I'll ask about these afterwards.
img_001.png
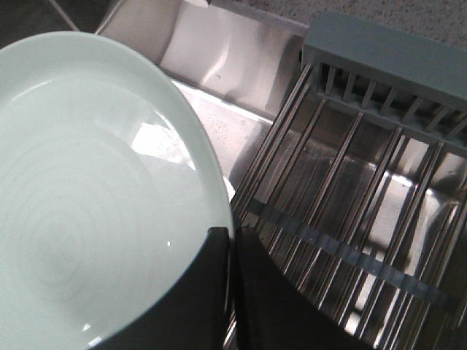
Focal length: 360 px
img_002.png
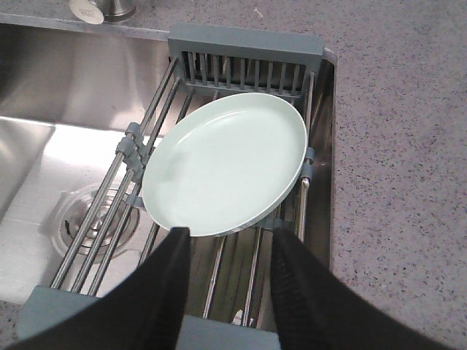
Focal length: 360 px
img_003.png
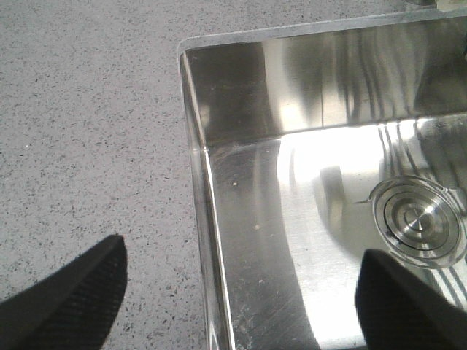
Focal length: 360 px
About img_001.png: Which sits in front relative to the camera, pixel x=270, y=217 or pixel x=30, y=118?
Pixel x=30, y=118 is closer to the camera.

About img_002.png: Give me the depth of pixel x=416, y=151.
33.6 cm from the camera.

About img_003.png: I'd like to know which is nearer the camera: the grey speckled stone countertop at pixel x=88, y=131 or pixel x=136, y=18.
Closer: the grey speckled stone countertop at pixel x=88, y=131

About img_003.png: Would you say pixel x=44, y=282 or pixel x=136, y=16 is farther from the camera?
Pixel x=136, y=16.

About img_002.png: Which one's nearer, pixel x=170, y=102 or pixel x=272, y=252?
Pixel x=272, y=252 is nearer.

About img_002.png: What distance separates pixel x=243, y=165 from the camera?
Estimated at 37.2 cm.

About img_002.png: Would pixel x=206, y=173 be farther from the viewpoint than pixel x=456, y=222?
yes

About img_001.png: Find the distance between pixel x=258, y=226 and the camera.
31.3 cm or so.

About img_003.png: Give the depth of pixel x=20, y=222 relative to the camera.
Its depth is about 27.9 cm.

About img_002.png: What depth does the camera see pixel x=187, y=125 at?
That's 42.6 cm.

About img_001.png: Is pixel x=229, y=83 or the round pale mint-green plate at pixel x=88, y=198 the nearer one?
Pretty sure it's the round pale mint-green plate at pixel x=88, y=198.

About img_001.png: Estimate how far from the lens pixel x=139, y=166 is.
The depth is 15.7 cm.

